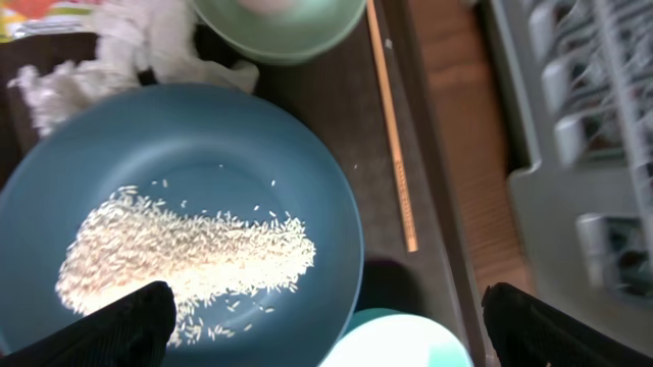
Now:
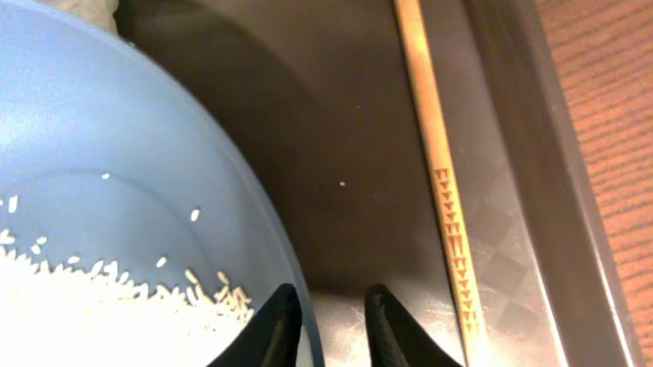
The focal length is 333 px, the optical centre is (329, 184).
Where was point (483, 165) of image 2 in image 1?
[412, 160]
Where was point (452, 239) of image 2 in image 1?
[401, 190]
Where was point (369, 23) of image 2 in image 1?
[369, 98]
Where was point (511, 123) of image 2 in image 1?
[422, 143]
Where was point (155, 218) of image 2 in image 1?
[274, 180]
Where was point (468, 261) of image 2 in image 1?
[408, 200]
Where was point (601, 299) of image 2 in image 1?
[453, 213]
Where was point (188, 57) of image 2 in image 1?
[285, 104]
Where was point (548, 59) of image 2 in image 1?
[435, 119]
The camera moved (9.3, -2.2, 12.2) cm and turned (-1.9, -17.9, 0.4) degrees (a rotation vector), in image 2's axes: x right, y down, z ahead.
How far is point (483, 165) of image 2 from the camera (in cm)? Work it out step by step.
Same point in image 1: (412, 160)
Lens distortion: small
Corrected for the turn = (412, 160) rotated by (1.9, 17.9, -0.4) degrees = (537, 143)
Parallax in x = 537 − 483 = 54 px
Pixels from centre = 537 − 329 = 208 px
Depth = (focal length × move right − pixels from centre × move ahead) ÷ parallax = (333 × 9.3 − 208 × 12.2) ÷ 54 = (3096.9 − 2537.6) ÷ 54 = 559.3 ÷ 54 = 10.4 cm
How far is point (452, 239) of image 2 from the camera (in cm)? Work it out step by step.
Same point in image 1: (401, 190)
Lens distortion: small
Corrected for the turn = (401, 190) rotated by (1.9, 17.9, -0.4) degrees = (522, 178)
Parallax in x = 522 − 452 = 70 px
Pixels from centre = 522 − 329 = 193 px
Depth = (focal length × move right − pixels from centre × move ahead) ÷ parallax = (333 × 9.3 − 193 × 12.2) ÷ 70 = (3096.9 − 2354.6) ÷ 70 = 742.3 ÷ 70 = 10.6 cm
